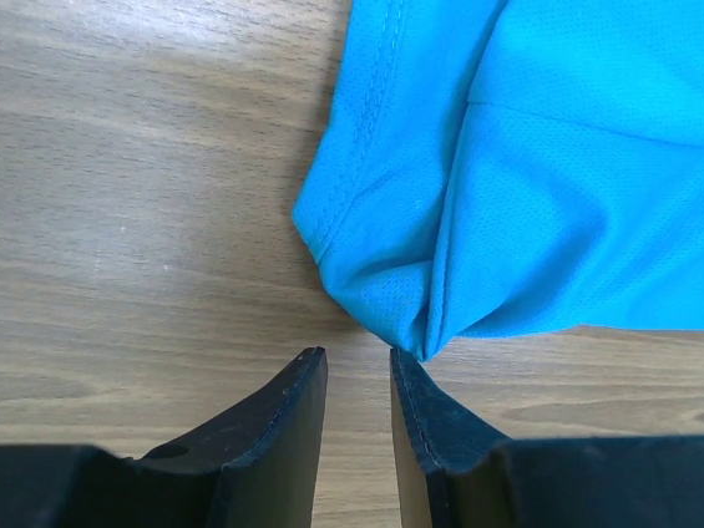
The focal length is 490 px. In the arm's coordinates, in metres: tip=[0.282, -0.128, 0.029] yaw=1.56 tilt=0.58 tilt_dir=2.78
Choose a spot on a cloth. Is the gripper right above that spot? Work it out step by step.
Cloth: at (535, 165)
Where the gripper would land: (348, 337)
Gap right in the picture: about 0.049 m
Gap up in the picture: about 0.057 m
Picture right, in the arm's axes = (cos(yaw), sin(yaw)) = (cos(1.56), sin(1.56)) = (0.011, 1.000)
Picture up, in the arm's axes = (-sin(yaw), cos(yaw)) = (-1.000, 0.011)
Move = gap right * picture right + gap up * picture up = 0.049 * (0.011, 1.000) + 0.057 * (-1.000, 0.011) = (-0.056, 0.050) m
Goal = tip + move = (0.282, -0.128) + (-0.056, 0.050) = (0.226, -0.078) m
Distance to move = sqrt((-0.056)^2 + 0.050^2) = 0.075 m
Lined up (within 0.02 m)? 0.075 >= 0.02, so no
